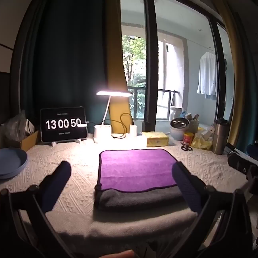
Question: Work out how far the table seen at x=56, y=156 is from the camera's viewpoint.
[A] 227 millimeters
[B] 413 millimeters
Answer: [B] 413 millimeters

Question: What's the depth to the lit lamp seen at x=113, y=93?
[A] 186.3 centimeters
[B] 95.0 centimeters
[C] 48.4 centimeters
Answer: [C] 48.4 centimeters

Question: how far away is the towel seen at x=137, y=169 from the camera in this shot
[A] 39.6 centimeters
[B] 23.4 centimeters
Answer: [A] 39.6 centimeters

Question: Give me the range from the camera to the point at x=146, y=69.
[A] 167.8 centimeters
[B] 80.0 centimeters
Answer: [B] 80.0 centimeters

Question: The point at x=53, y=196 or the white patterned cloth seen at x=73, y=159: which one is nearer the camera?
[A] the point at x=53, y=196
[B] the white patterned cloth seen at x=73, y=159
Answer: [A] the point at x=53, y=196

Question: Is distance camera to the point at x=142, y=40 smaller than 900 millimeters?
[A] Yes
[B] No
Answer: [B] No

